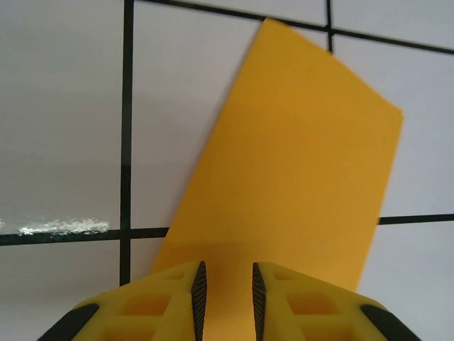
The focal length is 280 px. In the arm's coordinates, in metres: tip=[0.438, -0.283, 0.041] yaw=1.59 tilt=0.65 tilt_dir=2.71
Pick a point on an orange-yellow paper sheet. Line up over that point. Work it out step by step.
Orange-yellow paper sheet: pixel (286, 188)
Where the gripper would land: (208, 259)
Offset right in the image ~ 0.037 m
Offset up in the image ~ 0.031 m
Image right, in the arm's axes = (cos(yaw), sin(yaw)) = (cos(1.59), sin(1.59)) = (-0.019, 1.000)
Image up, in the arm's axes = (-sin(yaw), cos(yaw)) = (-1.000, -0.019)
Move = offset right * image right + offset up * image up = 0.037 * (-0.019, 1.000) + 0.031 * (-1.000, -0.019) = (-0.032, 0.036) m
Target = tip + move = (0.438, -0.283) + (-0.032, 0.036) = (0.406, -0.247) m
Distance to move = sqrt((-0.032)**2 + 0.036**2) = 0.048 m
Already lined up (within 0.02 m)? 0.048 >= 0.02, so no
